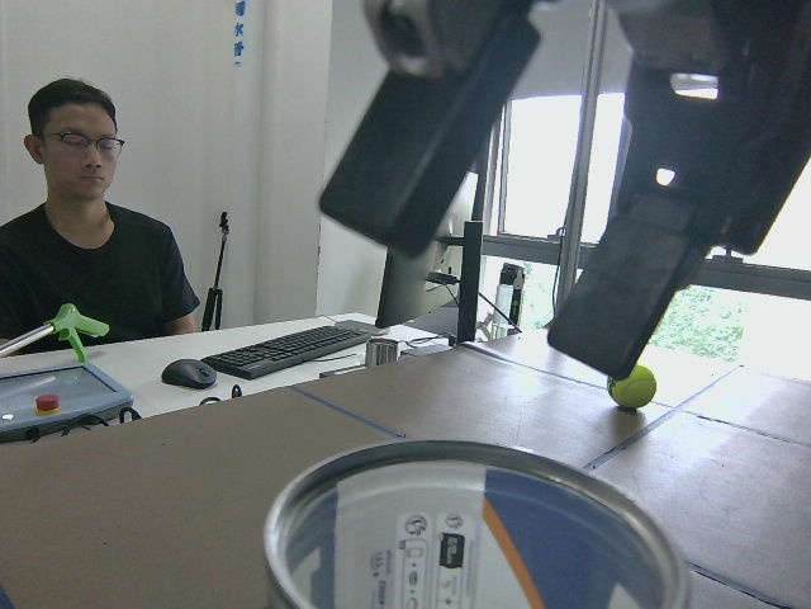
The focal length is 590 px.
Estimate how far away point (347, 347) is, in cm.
144.1
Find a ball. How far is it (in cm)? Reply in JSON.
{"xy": [631, 392], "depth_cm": 82.3}
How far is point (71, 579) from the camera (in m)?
0.398
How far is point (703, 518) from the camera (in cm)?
54.9
